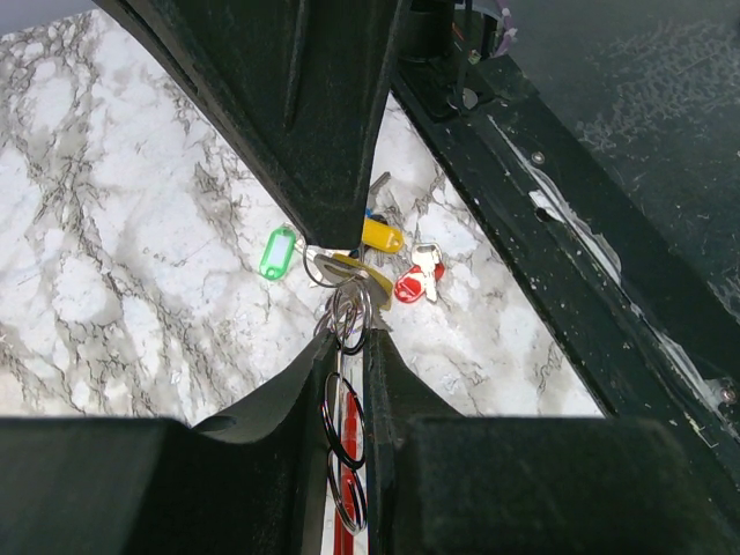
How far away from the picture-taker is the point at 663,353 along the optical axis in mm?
335

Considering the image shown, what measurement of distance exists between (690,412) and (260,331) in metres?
0.320

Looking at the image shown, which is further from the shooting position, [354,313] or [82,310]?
[82,310]

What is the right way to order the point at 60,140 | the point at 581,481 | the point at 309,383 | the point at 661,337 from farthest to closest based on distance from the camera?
the point at 60,140 → the point at 661,337 → the point at 309,383 → the point at 581,481

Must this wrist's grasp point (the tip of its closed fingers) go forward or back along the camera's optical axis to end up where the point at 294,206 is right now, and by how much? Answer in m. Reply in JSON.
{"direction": "back", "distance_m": 0.036}

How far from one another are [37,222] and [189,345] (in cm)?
20.1

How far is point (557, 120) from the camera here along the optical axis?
43.8 centimetres

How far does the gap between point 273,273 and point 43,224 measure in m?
0.225

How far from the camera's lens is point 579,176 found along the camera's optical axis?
408 mm

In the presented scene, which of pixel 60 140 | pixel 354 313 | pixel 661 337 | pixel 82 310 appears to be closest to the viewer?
pixel 354 313

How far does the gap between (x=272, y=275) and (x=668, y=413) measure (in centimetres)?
31.4

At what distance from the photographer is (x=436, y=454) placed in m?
0.032

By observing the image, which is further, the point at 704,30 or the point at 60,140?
the point at 704,30

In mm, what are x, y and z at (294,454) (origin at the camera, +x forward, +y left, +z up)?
(67, 12, -25)

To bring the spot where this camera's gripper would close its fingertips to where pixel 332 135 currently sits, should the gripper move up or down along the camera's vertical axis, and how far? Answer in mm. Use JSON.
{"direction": "up", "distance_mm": 55}

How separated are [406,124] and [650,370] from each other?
30.2 centimetres

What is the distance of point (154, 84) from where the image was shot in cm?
48.3

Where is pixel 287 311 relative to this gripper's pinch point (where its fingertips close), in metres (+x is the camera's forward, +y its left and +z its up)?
(0.213, 0.062, -0.004)

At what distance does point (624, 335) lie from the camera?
0.344 meters

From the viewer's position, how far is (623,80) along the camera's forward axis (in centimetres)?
45.9

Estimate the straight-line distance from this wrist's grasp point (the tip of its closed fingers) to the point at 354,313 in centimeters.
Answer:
1.0

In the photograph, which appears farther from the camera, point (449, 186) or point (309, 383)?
point (449, 186)

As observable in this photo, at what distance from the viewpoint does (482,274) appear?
1.214ft

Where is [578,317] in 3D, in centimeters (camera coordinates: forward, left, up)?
(35.2, -15.9, -2.6)

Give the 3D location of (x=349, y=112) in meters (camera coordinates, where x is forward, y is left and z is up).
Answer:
(0.113, 0.006, 0.043)

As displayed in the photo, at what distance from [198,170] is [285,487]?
422 millimetres

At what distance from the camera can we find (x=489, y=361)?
1.111 ft
